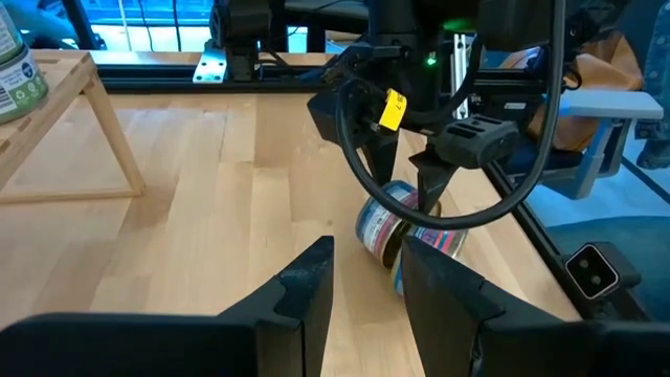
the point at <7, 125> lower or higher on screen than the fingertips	higher
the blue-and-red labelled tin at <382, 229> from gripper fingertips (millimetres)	205
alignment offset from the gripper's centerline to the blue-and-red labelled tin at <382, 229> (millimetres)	right by 30, down by 84
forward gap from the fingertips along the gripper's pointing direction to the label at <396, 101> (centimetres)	14.3
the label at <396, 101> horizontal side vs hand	right
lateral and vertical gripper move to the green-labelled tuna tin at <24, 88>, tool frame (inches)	left by 8.5, up by 1.7
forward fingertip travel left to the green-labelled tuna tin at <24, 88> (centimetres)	13.1
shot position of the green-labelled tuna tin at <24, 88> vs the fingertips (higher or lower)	higher
